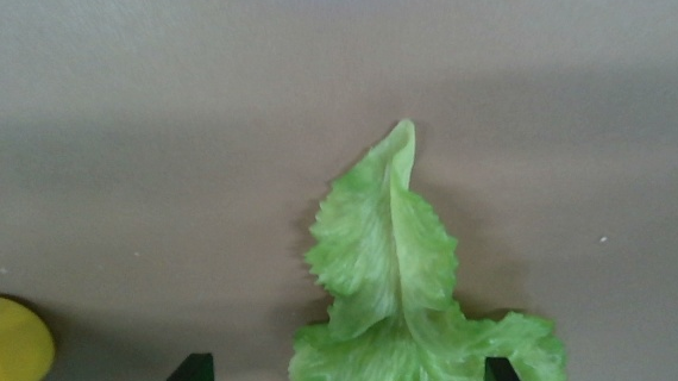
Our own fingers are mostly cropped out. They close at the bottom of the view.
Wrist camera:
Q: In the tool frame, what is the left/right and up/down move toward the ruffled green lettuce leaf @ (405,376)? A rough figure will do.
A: 2 centimetres to the right, 2 centimetres down.
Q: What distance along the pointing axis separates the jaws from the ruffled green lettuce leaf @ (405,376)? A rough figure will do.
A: 3 centimetres.
